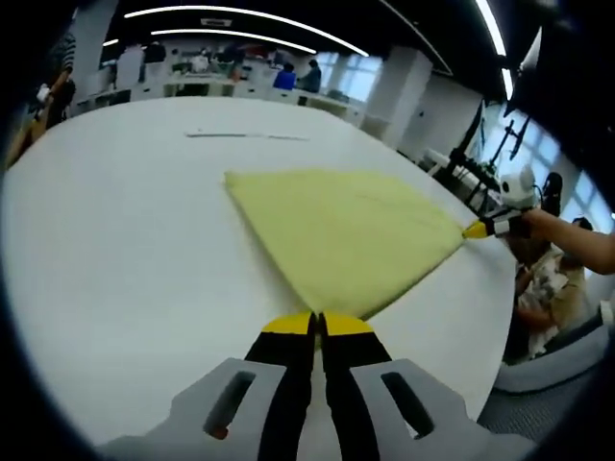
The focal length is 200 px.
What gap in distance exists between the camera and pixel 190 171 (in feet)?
0.760

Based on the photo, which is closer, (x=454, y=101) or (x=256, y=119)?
(x=256, y=119)

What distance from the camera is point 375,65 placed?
3.658 m

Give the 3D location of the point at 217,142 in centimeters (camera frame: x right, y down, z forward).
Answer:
(-18.1, -15.6, 32.2)

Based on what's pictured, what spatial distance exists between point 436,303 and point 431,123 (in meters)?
4.769

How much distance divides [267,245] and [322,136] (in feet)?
1.470

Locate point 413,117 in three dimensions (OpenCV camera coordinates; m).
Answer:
(2.250, -2.527, 3.830)

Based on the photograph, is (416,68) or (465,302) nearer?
(465,302)

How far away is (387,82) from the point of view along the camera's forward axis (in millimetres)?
3201

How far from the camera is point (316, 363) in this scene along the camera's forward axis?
11.0 cm

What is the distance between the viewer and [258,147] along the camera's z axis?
0.348 m

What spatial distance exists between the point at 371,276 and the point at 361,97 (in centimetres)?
518.4

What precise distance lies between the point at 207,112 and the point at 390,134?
3.969m

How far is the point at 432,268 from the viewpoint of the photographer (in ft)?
0.728

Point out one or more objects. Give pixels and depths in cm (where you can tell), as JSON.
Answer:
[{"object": "yellow-green garment", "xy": [348, 230], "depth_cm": 22.2}, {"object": "white table", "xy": [125, 240]}]

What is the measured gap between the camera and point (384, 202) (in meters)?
0.311

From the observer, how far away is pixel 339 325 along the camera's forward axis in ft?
0.311

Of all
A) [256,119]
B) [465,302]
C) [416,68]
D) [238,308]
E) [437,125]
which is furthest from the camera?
[437,125]
